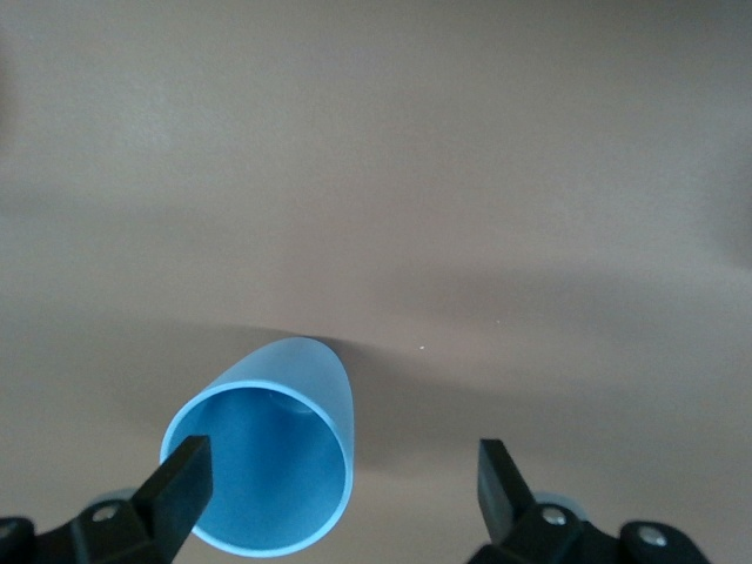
- Does the blue cup lie left or right of the jaws?
= left
- How far does the TCP still need to travel forward to reach the level of the blue cup? (Unit: centimetres) Round it. Leave out the unit.
= 11
